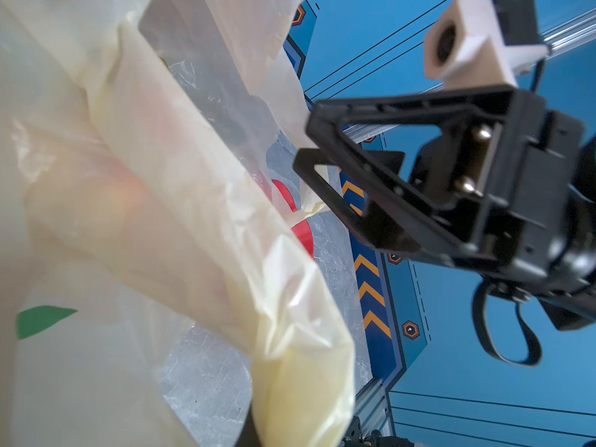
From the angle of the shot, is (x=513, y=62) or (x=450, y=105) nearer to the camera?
(x=450, y=105)

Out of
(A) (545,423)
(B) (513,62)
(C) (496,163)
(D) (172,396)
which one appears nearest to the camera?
(C) (496,163)

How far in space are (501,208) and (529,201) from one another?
0.033ft

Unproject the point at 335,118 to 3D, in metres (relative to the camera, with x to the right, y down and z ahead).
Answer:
(0.015, -0.042, 0.107)

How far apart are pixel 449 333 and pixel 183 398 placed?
26.80 inches

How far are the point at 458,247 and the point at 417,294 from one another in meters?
0.724

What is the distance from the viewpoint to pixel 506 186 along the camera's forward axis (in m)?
0.100

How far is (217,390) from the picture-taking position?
30.3 centimetres

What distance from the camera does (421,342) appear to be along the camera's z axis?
2.373 ft

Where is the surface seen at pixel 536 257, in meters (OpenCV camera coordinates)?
(0.089, 0.012, 0.101)

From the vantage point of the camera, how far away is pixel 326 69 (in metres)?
0.644

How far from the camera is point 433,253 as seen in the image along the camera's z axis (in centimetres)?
11.4

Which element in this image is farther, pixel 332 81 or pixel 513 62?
pixel 332 81

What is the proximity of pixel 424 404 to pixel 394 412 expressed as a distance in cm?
8.8

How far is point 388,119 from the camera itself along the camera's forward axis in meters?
0.110

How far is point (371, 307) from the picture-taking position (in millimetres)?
801

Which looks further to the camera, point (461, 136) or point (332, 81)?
point (332, 81)

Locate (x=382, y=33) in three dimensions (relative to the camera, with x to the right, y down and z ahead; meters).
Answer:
(0.188, -0.402, 0.576)

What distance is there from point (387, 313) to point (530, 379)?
1.027ft

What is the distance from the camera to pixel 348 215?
0.169 meters

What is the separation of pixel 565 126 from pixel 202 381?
35.2cm

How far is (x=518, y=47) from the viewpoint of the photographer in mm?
137

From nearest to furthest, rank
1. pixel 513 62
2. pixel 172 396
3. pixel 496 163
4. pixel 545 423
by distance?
1. pixel 496 163
2. pixel 513 62
3. pixel 172 396
4. pixel 545 423
